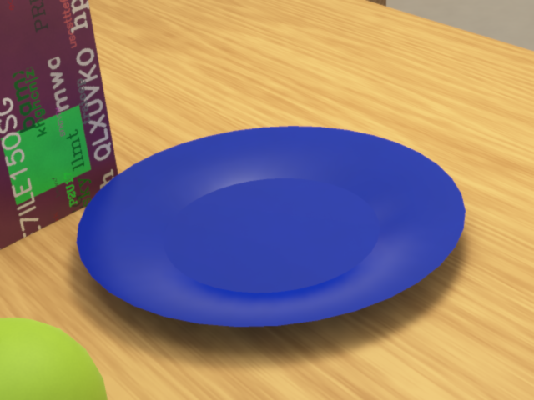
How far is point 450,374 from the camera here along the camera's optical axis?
393mm

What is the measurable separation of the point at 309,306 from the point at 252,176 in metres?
0.141

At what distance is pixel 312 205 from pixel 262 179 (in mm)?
42

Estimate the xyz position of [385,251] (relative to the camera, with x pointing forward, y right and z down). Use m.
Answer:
(0.463, 0.057, 0.025)

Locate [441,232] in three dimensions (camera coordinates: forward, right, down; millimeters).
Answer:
(460, 83, 15)

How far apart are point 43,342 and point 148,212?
18.5 centimetres

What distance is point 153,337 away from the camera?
1.409 feet

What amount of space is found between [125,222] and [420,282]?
0.154m

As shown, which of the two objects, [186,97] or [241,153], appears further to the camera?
[186,97]

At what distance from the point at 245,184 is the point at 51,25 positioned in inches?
5.34

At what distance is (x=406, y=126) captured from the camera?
596 millimetres

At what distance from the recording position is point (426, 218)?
476 mm

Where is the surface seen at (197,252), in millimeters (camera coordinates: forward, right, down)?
(480, -35, 26)

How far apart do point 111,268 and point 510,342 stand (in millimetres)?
184

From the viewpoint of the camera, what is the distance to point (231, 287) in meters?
0.452

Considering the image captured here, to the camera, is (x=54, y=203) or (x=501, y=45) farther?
(x=501, y=45)

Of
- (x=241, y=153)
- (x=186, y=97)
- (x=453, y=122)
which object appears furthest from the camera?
(x=186, y=97)

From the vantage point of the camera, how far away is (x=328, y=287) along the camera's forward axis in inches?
17.24

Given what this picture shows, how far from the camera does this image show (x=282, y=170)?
0.545 m

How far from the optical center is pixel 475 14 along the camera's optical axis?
9.759 ft

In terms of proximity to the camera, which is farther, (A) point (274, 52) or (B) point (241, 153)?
(A) point (274, 52)

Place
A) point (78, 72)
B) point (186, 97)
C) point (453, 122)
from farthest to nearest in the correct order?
1. point (186, 97)
2. point (453, 122)
3. point (78, 72)

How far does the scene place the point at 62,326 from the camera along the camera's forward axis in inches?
17.41
